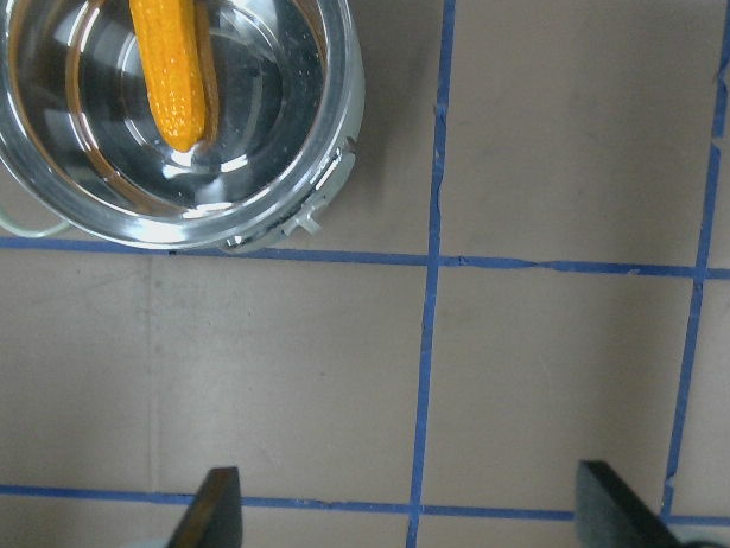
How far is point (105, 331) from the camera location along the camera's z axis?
495 millimetres

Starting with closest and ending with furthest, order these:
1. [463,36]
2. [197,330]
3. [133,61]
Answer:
1. [133,61]
2. [463,36]
3. [197,330]

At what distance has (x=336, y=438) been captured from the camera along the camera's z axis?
19.97 inches

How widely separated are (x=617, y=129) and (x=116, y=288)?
0.457 meters

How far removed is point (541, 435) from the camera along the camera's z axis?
0.505 meters

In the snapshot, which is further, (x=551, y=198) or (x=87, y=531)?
(x=87, y=531)

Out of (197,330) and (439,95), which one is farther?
(197,330)

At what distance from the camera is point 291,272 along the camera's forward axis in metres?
0.486

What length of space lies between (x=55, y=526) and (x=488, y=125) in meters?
0.547

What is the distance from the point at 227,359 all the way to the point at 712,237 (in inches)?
17.47

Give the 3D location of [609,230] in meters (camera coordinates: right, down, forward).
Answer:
(0.213, -0.038, 0.478)

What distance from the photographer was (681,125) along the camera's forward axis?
46.4cm

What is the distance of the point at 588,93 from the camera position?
46.1 cm

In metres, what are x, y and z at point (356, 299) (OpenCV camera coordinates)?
(-0.007, 0.023, 0.489)

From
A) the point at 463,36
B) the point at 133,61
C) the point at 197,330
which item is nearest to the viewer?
the point at 133,61

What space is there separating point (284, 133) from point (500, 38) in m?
0.199

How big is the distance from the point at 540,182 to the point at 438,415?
0.228m

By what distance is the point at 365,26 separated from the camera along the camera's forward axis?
0.456 m

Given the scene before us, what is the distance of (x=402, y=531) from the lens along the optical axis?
1.705 feet

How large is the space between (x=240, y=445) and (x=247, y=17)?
1.211ft

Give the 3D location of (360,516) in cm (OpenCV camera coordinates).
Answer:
(-0.4, 22.9, 51.8)

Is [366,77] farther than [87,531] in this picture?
No

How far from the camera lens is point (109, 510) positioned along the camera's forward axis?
20.47 inches
